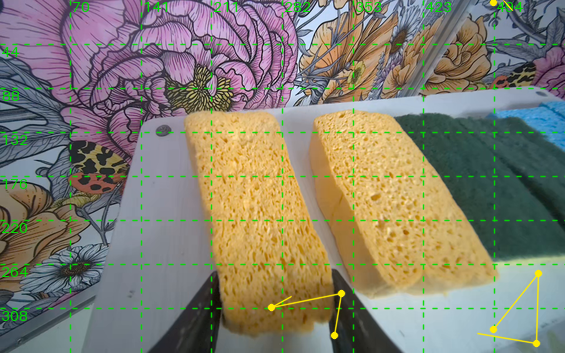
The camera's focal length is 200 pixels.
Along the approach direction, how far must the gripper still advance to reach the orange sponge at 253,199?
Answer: Roughly 1.8 cm
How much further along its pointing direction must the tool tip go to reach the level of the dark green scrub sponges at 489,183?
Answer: Roughly 4.9 cm
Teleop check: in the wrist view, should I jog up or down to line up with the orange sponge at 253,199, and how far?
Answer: 3.4 cm up
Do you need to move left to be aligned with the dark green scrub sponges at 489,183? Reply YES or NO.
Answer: NO
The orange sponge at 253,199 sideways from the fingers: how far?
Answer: 0.9 cm left
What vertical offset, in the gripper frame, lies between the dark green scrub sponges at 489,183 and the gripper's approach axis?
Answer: 2.3 cm up
